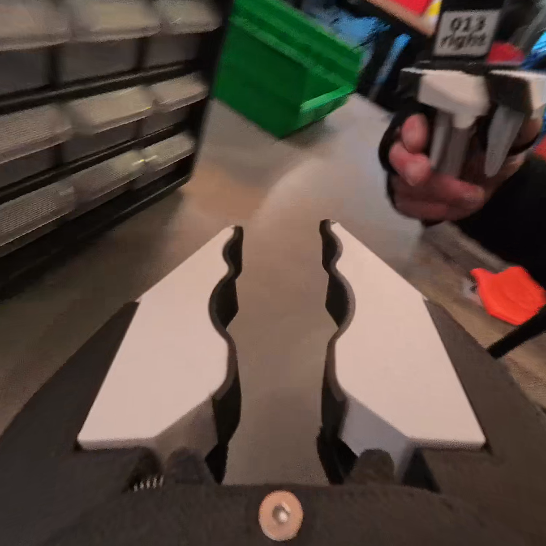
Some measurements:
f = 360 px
camera to the cabinet located at <30, 58> distance pls 15.9cm
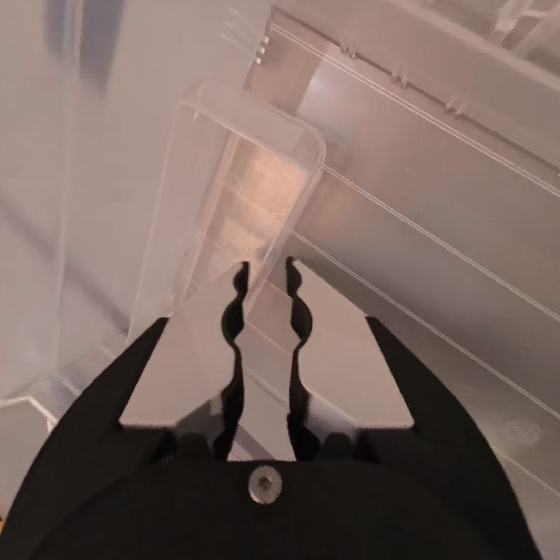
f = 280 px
camera to the point at <190, 388> distance pls 6.8cm
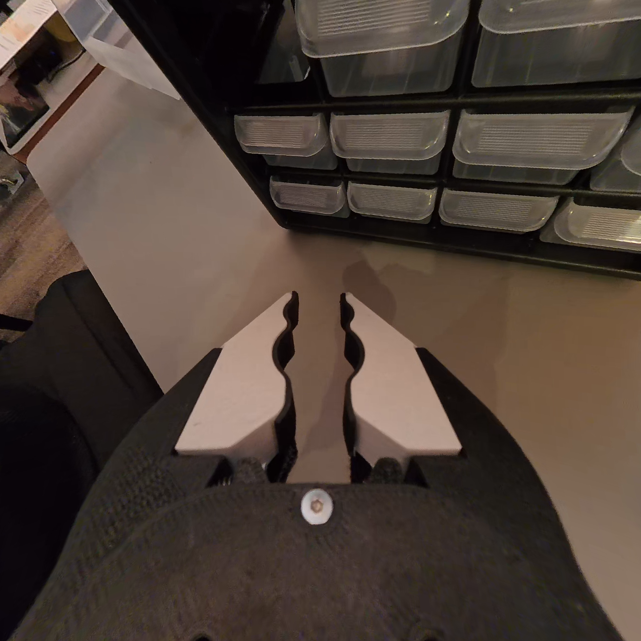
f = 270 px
camera to the beige table located at <173, 242> distance pls 29.6cm
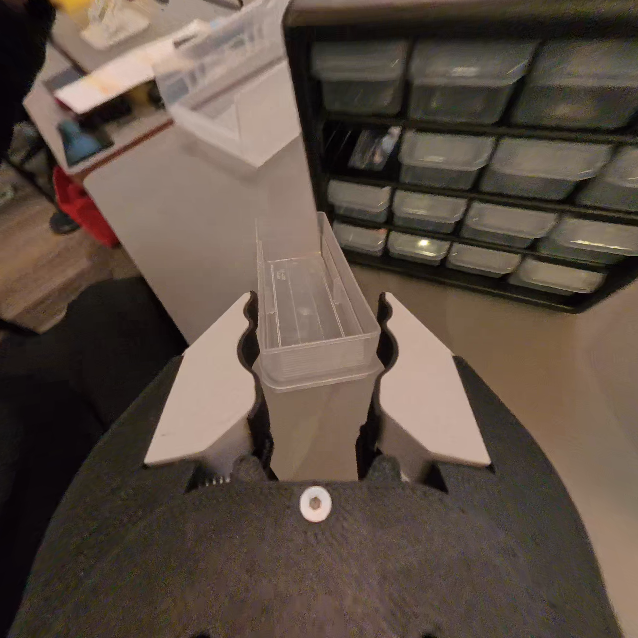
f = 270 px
camera to the black cabinet located at <303, 114> distance pls 18.5cm
